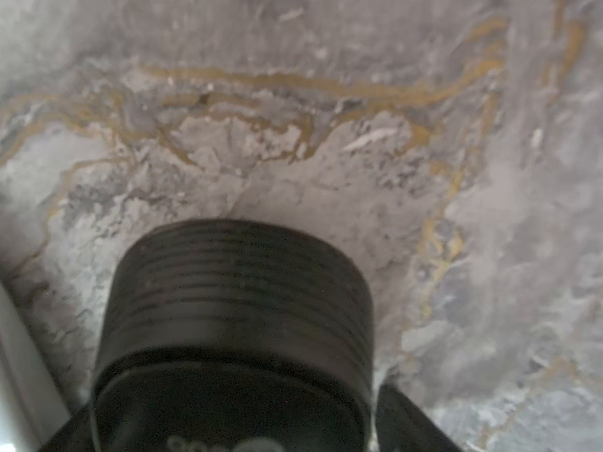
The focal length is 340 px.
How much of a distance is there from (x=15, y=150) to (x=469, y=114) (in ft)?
0.312

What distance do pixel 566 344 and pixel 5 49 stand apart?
142 mm

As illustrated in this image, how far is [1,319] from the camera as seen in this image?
69 millimetres

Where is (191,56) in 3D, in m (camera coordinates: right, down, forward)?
(-0.021, -0.030, 0.062)

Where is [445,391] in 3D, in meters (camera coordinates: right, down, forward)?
(0.038, 0.042, 0.102)

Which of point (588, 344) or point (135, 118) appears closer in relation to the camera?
point (135, 118)

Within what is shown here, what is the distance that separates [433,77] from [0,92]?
8.7 centimetres

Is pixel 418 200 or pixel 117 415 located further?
pixel 418 200

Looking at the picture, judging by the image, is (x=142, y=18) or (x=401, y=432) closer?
(x=142, y=18)

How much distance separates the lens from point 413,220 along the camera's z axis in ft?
0.262

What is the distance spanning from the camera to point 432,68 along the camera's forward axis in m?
0.067

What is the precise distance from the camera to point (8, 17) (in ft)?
0.185

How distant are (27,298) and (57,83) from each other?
0.178 ft

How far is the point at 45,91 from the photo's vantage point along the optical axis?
0.062 m

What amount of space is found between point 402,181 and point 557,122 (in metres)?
0.030

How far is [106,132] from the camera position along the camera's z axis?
6.6 cm

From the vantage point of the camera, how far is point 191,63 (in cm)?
6.3

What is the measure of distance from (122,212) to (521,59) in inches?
3.35

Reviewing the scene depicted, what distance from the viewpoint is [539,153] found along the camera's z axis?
0.250ft

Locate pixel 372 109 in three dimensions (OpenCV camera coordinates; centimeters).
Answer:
(1.3, -2.2, 6.9)

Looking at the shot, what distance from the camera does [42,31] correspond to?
0.058 metres
